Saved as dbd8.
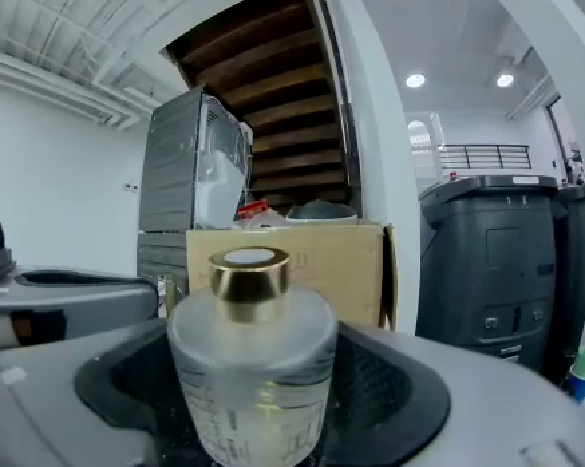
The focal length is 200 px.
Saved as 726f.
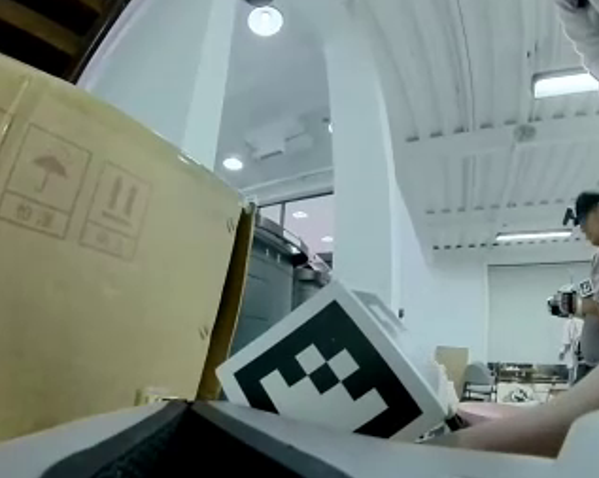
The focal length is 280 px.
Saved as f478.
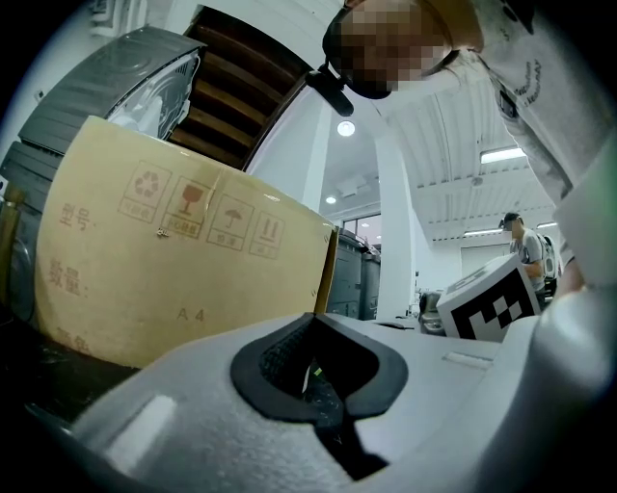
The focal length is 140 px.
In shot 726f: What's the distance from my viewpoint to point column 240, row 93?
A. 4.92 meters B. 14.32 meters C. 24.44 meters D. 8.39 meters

A.

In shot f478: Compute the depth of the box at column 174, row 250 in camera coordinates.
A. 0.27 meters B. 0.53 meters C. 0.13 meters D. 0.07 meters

C.

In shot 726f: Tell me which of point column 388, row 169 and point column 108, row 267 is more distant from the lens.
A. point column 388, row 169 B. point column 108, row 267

A.

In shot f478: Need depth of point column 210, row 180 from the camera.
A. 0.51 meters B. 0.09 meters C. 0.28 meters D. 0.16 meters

D.

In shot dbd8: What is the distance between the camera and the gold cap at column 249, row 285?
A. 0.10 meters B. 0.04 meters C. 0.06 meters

C.

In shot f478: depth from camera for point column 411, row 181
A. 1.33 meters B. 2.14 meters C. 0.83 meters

B.

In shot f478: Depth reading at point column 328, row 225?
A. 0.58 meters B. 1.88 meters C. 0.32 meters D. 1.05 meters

C.

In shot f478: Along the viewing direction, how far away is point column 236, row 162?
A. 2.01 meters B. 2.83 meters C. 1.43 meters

C.

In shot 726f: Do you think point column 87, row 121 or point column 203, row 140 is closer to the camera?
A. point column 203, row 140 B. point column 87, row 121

B.

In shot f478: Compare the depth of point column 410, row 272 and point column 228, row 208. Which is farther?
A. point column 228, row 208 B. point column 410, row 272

B.

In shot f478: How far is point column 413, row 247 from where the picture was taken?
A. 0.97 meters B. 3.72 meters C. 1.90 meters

A.

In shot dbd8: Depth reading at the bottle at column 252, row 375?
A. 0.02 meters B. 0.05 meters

B.

